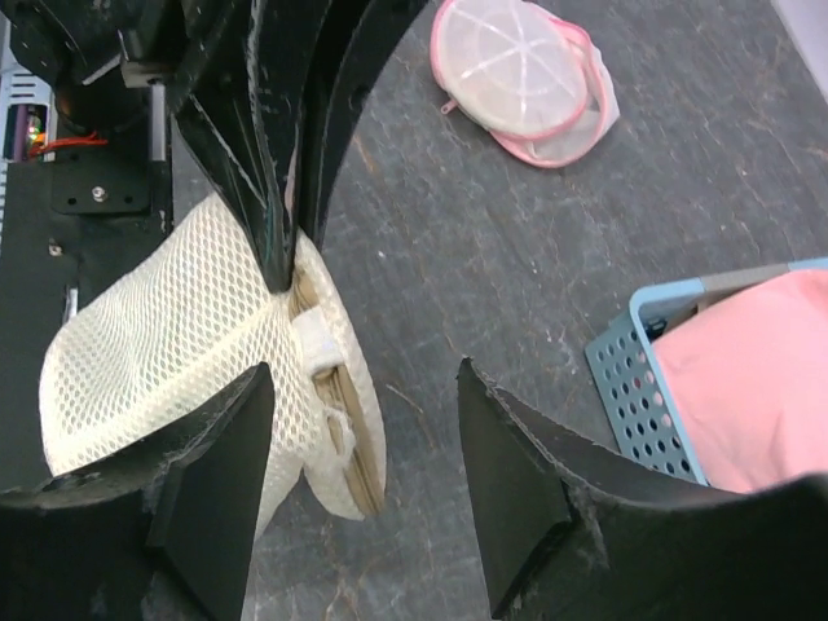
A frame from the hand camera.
Operator: How far should I advance the hand so its fingertips are level with the pink fabric @ 775,369? Roughly is fine.
Robot: I'd say 12 centimeters.
Operator: For alignment with the pink fabric @ 775,369, what lateral step should the arm take? Roughly is fine.
Robot: About 27 centimeters to the right.
